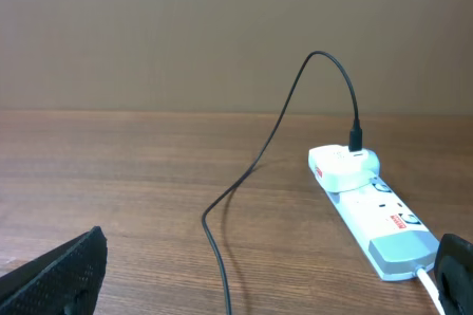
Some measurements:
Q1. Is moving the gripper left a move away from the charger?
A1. Yes

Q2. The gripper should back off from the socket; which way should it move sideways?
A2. left

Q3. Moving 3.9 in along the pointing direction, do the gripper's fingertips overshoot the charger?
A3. No

